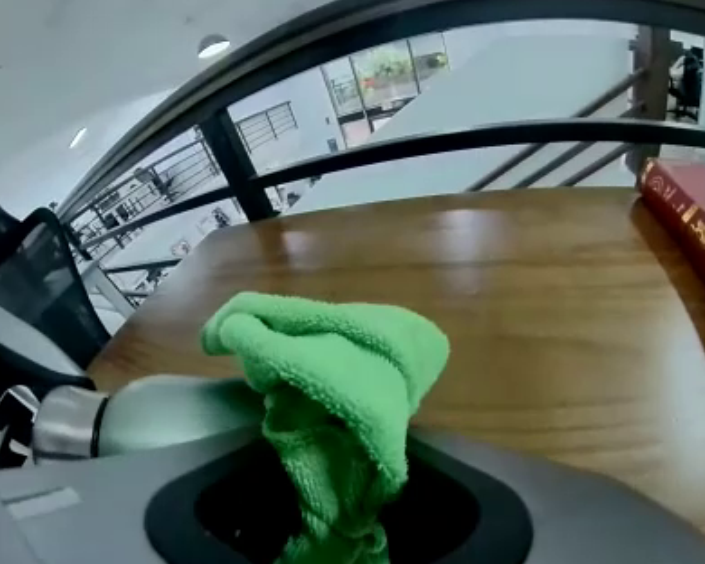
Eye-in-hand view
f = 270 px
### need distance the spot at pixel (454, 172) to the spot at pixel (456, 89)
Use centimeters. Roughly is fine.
54

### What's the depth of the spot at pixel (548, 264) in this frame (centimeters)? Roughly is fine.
21

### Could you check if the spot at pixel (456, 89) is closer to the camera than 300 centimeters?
yes

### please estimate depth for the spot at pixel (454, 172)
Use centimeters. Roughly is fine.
173

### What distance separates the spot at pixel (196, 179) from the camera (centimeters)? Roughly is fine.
448

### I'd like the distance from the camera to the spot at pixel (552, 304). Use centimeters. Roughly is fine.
18

